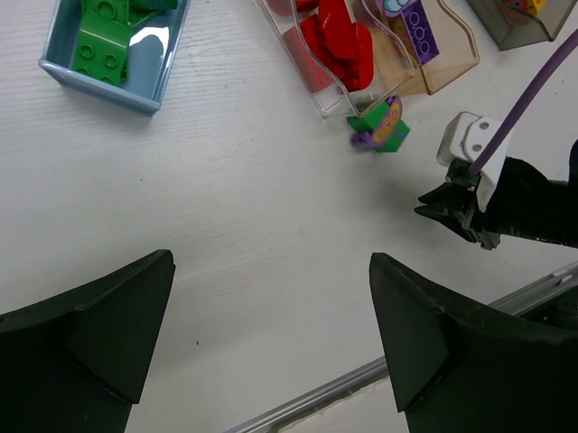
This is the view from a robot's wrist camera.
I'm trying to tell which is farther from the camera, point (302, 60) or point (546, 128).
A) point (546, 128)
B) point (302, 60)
A)
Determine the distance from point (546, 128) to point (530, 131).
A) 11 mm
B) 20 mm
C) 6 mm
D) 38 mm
D)
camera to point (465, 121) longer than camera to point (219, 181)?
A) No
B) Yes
A)
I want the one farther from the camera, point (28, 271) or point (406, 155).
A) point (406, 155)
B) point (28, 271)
A)
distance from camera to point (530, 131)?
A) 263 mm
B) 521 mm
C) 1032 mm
B)
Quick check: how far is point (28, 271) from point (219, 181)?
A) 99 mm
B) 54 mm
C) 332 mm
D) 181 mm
D)
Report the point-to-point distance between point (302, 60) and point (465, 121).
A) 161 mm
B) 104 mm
A)
